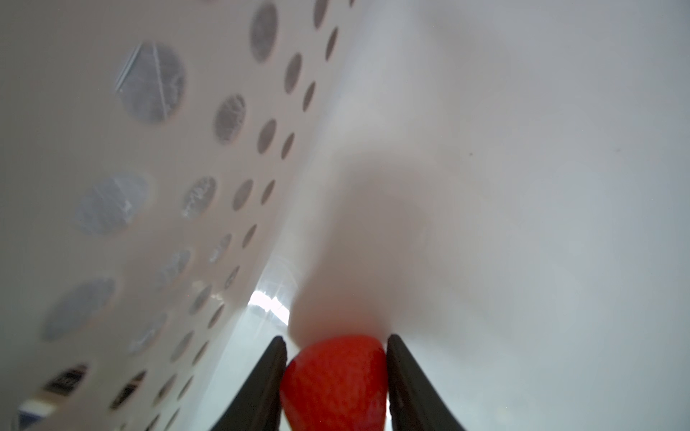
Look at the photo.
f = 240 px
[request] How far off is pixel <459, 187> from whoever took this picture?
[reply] 9.0 cm
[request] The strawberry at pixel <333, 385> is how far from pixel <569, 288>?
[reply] 9.3 cm
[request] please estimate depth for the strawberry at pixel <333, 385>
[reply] 7.9 cm
